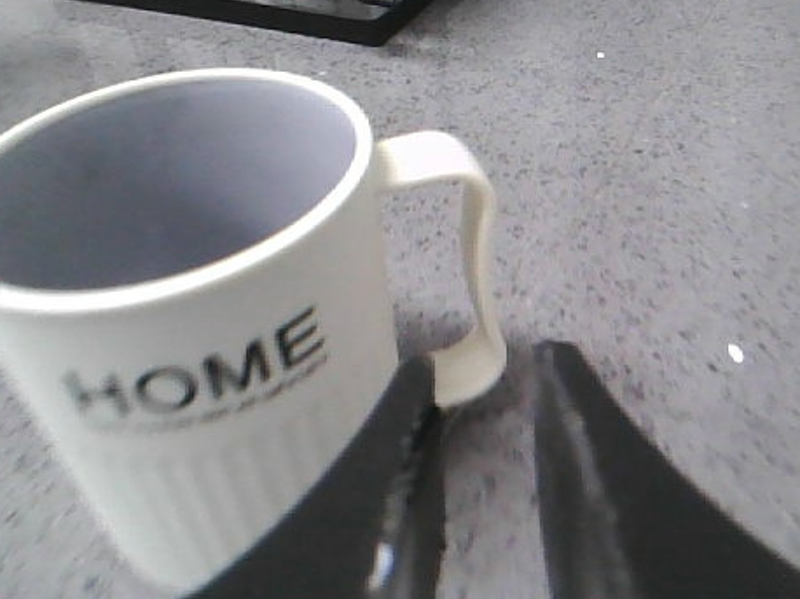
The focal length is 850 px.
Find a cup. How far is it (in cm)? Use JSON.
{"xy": [161, 250], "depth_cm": 19.2}
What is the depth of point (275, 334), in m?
0.140
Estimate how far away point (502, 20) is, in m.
0.443
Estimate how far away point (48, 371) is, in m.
0.133
